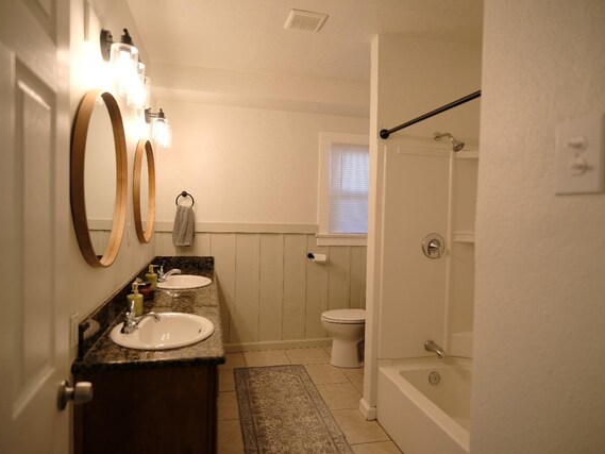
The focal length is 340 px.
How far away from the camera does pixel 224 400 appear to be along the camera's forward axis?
2.41 metres

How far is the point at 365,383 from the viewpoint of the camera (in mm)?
2333

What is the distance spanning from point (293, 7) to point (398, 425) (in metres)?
2.52

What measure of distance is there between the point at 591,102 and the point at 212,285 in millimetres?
2324

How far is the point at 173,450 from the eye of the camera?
4.10ft

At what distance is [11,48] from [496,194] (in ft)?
3.20

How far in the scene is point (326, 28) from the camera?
226 centimetres

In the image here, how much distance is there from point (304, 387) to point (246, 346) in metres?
0.89

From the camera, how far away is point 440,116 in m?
2.30

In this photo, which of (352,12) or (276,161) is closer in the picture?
(352,12)

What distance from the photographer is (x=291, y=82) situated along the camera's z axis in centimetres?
304

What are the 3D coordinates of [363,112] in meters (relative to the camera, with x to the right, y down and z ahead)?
(0.59, -1.12, 3.36)

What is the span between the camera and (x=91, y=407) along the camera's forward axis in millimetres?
1214

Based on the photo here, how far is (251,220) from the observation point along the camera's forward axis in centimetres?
333

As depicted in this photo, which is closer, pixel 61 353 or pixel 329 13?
pixel 61 353

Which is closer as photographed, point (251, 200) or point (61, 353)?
point (61, 353)

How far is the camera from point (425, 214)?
7.49 feet

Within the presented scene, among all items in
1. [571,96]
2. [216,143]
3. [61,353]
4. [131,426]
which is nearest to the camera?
[571,96]

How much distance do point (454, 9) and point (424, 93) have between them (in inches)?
19.0

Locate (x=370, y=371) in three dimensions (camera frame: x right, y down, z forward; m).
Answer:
(0.45, 0.95, 2.27)

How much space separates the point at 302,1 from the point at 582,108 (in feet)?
5.98

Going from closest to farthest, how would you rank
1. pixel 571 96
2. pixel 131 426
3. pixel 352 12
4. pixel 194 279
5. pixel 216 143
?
pixel 571 96
pixel 131 426
pixel 352 12
pixel 194 279
pixel 216 143

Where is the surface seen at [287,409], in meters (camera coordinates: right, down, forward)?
(-0.10, 1.23, 2.31)
